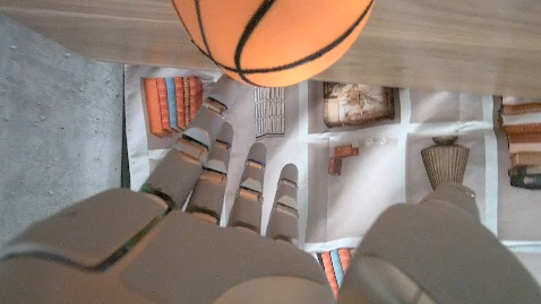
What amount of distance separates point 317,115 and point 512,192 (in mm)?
361

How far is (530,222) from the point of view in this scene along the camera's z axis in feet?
1.363

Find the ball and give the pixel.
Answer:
(272, 11)

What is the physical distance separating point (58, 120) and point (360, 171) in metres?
0.567

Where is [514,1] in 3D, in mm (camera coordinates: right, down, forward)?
(220, -125, 228)

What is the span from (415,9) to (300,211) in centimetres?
35.0

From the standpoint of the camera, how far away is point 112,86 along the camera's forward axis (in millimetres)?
601

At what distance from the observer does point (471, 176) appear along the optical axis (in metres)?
0.437

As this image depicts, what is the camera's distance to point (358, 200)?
1.538 feet

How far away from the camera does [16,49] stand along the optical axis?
40.7 cm

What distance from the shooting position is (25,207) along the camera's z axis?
1.402 feet

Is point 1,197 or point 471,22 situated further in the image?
point 1,197

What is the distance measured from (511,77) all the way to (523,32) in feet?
0.458

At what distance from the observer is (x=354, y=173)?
471mm

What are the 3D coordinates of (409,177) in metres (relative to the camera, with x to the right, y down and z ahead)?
(0.261, 0.046, 0.462)

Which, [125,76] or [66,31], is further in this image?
[125,76]

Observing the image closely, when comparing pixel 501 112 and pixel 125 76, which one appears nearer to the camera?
pixel 501 112

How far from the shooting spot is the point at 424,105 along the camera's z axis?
461mm
